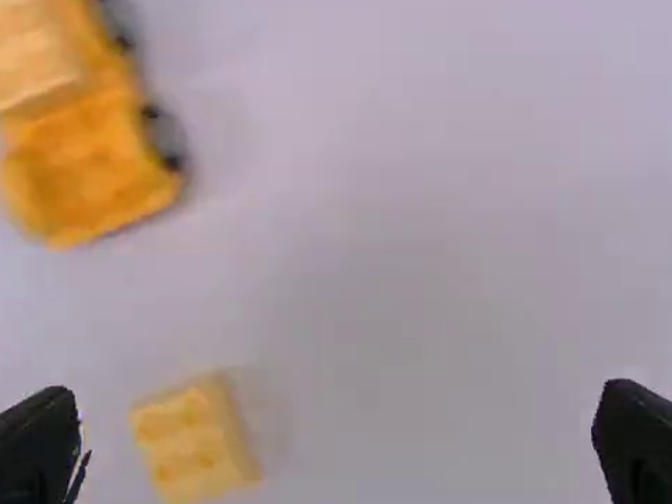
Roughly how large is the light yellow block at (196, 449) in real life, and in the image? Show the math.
Actual size ~ 4.1 cm
Edges: (174, 393), (214, 496)
Size in pixels = sqrt((214 - 174)**2 + (496 - 393)**2) = 110 px
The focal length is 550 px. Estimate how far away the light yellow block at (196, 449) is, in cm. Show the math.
Distance from the camera = focal length * actual size / size in pixels = 550 * 4.1 / 110 = 20.5 cm
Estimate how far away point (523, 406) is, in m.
0.214
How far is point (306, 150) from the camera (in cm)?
21.2
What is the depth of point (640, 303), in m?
0.211
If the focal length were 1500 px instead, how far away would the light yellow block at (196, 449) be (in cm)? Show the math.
Distance from the camera = focal length * actual size / size in pixels = 1500 * 4.1 / 110 = 55.9 cm
